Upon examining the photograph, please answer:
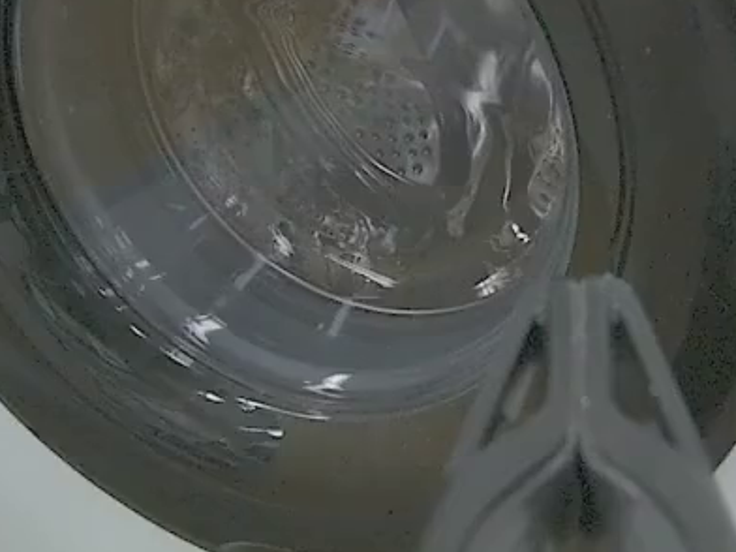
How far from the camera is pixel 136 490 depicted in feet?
1.861

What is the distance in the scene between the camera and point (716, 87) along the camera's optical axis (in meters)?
0.320

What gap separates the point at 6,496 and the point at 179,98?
32.5cm

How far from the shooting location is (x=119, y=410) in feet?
1.832

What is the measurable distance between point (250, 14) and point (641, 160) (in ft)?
0.732

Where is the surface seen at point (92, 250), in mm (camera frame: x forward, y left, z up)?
(557, 151, 14)

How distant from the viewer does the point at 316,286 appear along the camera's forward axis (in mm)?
550

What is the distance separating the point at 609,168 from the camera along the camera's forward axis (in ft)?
1.206

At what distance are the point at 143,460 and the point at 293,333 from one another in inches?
4.29

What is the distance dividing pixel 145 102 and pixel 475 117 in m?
0.189

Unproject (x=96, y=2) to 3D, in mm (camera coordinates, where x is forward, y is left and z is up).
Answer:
(500, 135, 139)

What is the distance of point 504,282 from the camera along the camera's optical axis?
49.4cm

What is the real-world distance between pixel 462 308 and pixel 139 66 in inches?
8.47

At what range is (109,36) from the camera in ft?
1.682

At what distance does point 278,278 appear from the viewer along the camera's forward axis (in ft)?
1.830

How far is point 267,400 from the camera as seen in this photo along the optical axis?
0.548 metres

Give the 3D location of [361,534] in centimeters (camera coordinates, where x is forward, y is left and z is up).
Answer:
(51.4, 0.2, -14.1)
